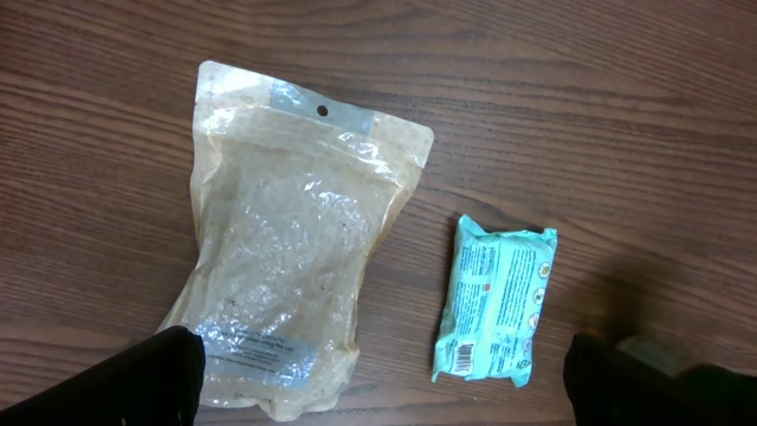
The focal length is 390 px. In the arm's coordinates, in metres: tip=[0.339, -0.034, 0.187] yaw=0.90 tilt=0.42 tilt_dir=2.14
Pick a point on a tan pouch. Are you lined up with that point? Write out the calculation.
Tan pouch: pixel (311, 161)
Going straight down, the gripper lands at: (343, 251)
Offset right in the picture ≈ -0.020 m
Offset up in the picture ≈ 0.059 m
Picture right, in the arm's axes = (cos(yaw), sin(yaw)) = (cos(0.90), sin(0.90)) = (0.622, 0.783)
Picture up, in the arm's axes = (-sin(yaw), cos(yaw)) = (-0.783, 0.622)
Move = offset right × picture right + offset up × picture up = -0.020 × (0.622, 0.783) + 0.059 × (-0.783, 0.622) = (-0.059, 0.021) m
Target = tip + move = (0.339, -0.034) + (-0.059, 0.021) = (0.280, -0.013) m
Distance to move = √((-0.059)² + 0.021²) = 0.063 m
Lined up (within 0.02 m)? 0.063 ≥ 0.02, so no
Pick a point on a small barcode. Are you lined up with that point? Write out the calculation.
Small barcode: pixel (464, 356)
Going straight down, the gripper lands at: (343, 251)
Offset right in the picture ≈ 0.092 m
Offset up in the picture ≈ -0.083 m
Picture right, in the arm's axes = (cos(yaw), sin(yaw)) = (cos(0.90), sin(0.90)) = (0.622, 0.783)
Picture up, in the arm's axes = (-sin(yaw), cos(yaw)) = (-0.783, 0.622)
Move = offset right × picture right + offset up × picture up = 0.092 × (0.622, 0.783) + (-0.083) × (-0.783, 0.622) = (0.122, 0.020) m
Target = tip + move = (0.339, -0.034) + (0.122, 0.020) = (0.461, -0.014) m
Distance to move = √(0.122² + 0.020²) = 0.124 m
Lined up (within 0.02 m)? 0.124 ≥ 0.02, so no
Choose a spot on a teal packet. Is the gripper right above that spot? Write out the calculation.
Teal packet: pixel (503, 259)
Going straight down, the gripper lands at: (343, 251)
Offset right in the picture ≈ 0.115 m
Offset up in the picture ≈ -0.008 m
Picture right, in the arm's axes = (cos(yaw), sin(yaw)) = (cos(0.90), sin(0.90)) = (0.622, 0.783)
Picture up, in the arm's axes = (-sin(yaw), cos(yaw)) = (-0.783, 0.622)
Move = offset right × picture right + offset up × picture up = 0.115 × (0.622, 0.783) + (-0.008) × (-0.783, 0.622) = (0.078, 0.085) m
Target = tip + move = (0.339, -0.034) + (0.078, 0.085) = (0.417, 0.051) m
Distance to move = √(0.078² + 0.085²) = 0.115 m
Lined up (within 0.02 m)? 0.115 ≥ 0.02, so no
